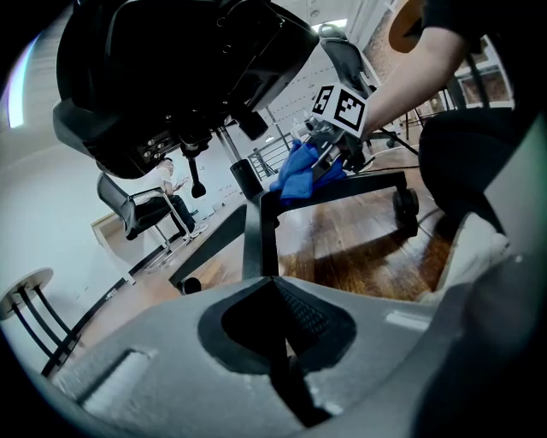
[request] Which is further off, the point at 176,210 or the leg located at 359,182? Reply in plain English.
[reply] In this photo, of the point at 176,210 and the leg located at 359,182, the more distant one is the point at 176,210.
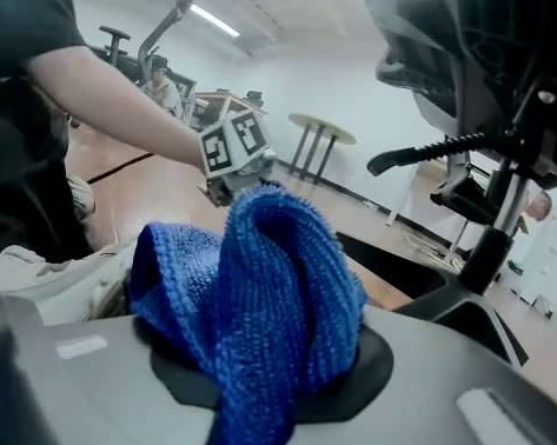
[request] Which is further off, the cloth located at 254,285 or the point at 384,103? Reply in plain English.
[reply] In this photo, of the cloth located at 254,285 and the point at 384,103, the more distant one is the point at 384,103.
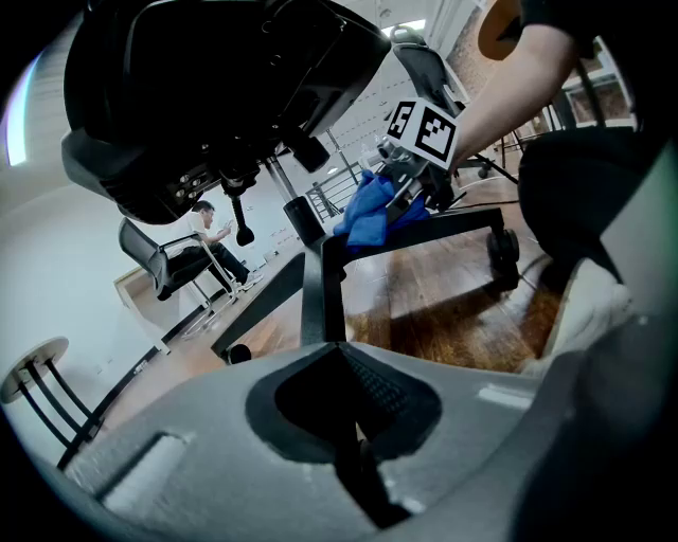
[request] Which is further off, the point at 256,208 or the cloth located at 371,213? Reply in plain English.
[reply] In this photo, of the point at 256,208 and the cloth located at 371,213, the more distant one is the point at 256,208.
